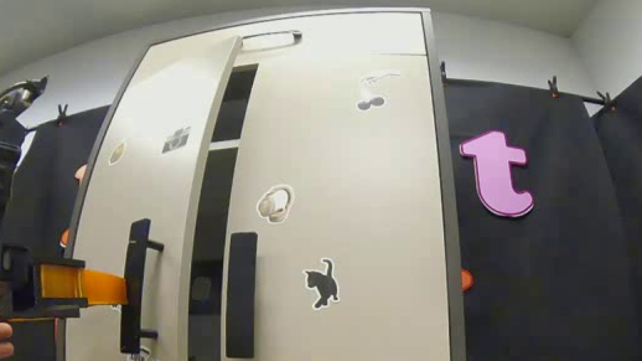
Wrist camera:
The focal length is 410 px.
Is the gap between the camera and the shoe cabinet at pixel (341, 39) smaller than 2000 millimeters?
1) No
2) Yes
2) Yes

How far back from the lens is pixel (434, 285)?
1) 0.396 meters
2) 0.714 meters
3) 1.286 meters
1) 0.396 meters

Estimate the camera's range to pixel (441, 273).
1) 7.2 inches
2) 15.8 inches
2) 15.8 inches

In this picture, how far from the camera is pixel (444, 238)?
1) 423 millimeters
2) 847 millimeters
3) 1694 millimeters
1) 423 millimeters

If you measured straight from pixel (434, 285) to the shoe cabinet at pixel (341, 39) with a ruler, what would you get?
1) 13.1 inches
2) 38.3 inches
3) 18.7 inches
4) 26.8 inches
3) 18.7 inches

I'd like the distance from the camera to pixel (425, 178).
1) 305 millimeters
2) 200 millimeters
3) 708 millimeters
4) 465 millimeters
4) 465 millimeters

